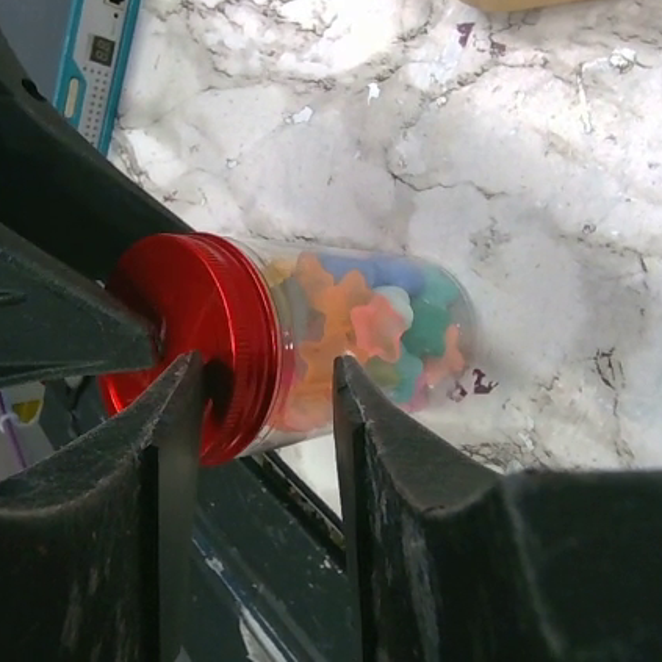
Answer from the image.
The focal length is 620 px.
required lateral move for the red lid: left
lens-to-red lid distance (centimetres): 15.4
